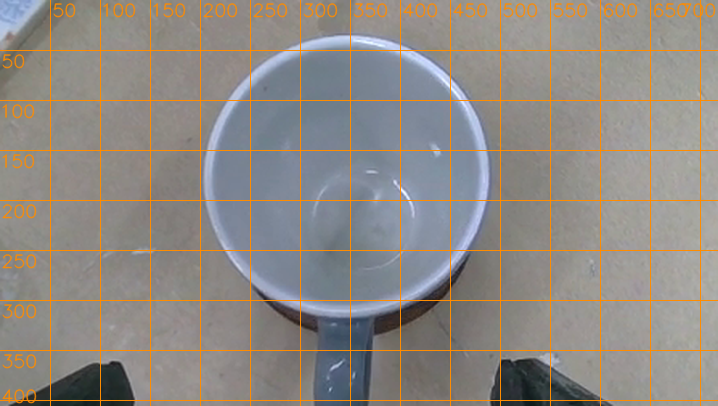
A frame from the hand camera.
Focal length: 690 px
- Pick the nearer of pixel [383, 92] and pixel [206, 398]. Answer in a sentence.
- Weighing pixel [383, 92] against pixel [206, 398] for camera distance, the nearer is pixel [383, 92].
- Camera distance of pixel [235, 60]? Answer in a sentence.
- Pixel [235, 60] has a depth from the camera of 27.4 cm.
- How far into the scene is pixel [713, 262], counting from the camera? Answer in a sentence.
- Measured from the camera, pixel [713, 262] is 24.8 cm away.
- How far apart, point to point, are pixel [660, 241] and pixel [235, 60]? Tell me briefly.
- Straight-line distance, pixel [660, 241] to pixel [235, 60]: 17.4 cm.
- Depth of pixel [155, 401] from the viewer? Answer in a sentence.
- Pixel [155, 401] has a depth from the camera of 25.2 cm.
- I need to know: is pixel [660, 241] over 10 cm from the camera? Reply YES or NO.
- YES
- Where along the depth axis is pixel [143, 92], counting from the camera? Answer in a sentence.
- Pixel [143, 92] lies at roughly 27.4 cm from the camera.
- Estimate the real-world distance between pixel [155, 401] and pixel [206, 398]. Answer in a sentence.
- The segment joining pixel [155, 401] and pixel [206, 398] has a length of 2.0 cm.
